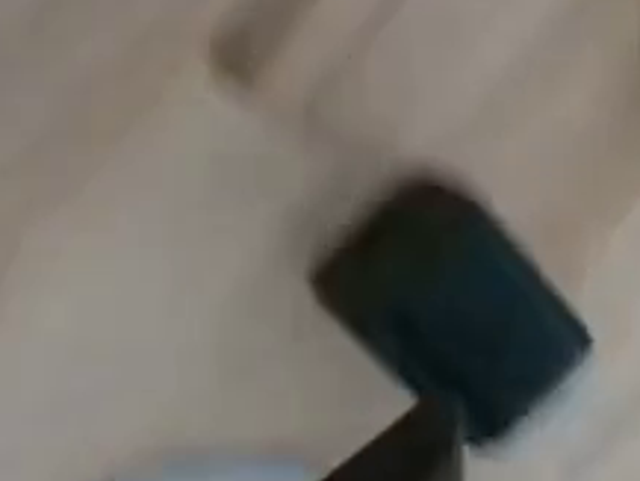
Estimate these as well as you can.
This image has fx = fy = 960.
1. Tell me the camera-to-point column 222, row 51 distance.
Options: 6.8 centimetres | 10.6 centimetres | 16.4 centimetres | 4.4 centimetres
16.4 centimetres
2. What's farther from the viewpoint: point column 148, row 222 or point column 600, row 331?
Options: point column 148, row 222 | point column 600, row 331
point column 600, row 331
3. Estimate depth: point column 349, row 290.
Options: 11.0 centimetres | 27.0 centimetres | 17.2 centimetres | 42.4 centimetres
17.2 centimetres
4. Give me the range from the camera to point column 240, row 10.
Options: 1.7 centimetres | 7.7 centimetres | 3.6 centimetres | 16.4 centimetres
16.4 centimetres
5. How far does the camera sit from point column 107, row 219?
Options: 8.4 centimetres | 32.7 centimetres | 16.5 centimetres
16.5 centimetres
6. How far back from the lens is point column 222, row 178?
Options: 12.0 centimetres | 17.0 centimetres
17.0 centimetres
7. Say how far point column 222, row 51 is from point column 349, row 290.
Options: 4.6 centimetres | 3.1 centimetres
4.6 centimetres
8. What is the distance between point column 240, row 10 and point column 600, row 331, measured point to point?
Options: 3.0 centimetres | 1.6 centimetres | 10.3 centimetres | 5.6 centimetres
10.3 centimetres
